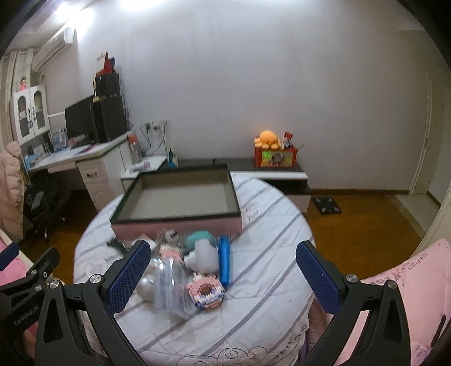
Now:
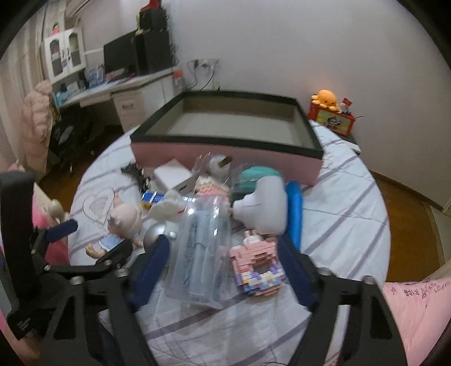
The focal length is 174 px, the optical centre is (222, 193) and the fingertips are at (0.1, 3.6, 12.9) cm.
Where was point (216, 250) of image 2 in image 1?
[176, 286]
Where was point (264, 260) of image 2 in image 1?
[208, 288]
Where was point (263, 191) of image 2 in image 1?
[199, 249]
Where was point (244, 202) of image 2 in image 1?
[189, 256]
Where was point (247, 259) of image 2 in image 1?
[195, 288]
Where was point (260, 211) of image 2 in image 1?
[199, 261]
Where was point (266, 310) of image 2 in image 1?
[216, 316]
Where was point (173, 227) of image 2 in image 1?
[151, 277]
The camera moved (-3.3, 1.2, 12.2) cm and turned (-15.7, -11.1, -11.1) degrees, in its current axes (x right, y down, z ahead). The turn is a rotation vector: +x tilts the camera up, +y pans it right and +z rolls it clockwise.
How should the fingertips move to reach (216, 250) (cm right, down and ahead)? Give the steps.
In image 1: (176, 286)
Lens distortion: too large to triangulate
Estimated depth ≈ 12.4 cm
Right of the camera ≈ -0.4 cm
Down from the camera ≈ 4.3 cm
Offset = (right, down, depth) - fingertips = (-0.4, 4.3, 12.4) - (0.1, 3.6, 12.9) = (-0.5, 0.7, -0.5) cm
Would the fingertips close on that exact spot? yes
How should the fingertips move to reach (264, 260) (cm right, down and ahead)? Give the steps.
In image 1: (208, 288)
Lens distortion: too large to triangulate
Estimated depth ≈ 14.4 cm
Right of the camera ≈ 3.8 cm
Down from the camera ≈ 6.0 cm
Offset = (right, down, depth) - fingertips = (3.8, 6.0, 14.4) - (0.1, 3.6, 12.9) = (3.7, 2.4, 1.5) cm
Would the fingertips close on that exact spot? no
